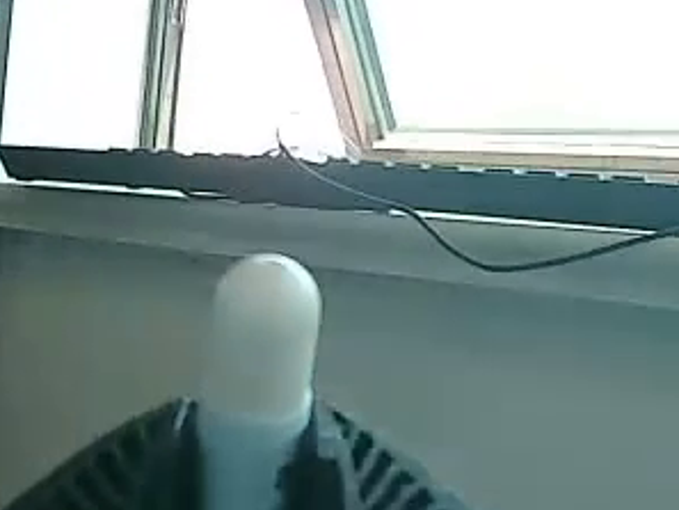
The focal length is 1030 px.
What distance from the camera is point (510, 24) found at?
2.246 feet

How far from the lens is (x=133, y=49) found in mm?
693

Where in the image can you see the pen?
[248,412]

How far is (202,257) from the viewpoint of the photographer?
56.2 cm

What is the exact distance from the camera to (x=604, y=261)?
39.4 centimetres

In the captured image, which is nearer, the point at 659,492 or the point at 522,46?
the point at 659,492

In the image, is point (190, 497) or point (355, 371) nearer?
point (190, 497)

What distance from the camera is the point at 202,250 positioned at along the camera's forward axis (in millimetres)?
515

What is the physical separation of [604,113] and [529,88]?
0.054 m

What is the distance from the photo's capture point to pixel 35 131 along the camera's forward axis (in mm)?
650

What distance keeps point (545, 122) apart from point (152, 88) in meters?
0.268

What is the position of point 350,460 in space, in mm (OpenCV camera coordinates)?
(1, 22, 113)

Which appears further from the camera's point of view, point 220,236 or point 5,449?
point 5,449

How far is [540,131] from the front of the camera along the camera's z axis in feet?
2.278

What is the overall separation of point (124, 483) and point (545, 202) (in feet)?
1.067

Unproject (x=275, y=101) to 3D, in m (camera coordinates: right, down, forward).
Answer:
(-0.047, -0.114, 0.759)

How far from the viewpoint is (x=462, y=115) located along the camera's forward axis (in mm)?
724

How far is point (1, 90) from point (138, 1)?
0.389 feet
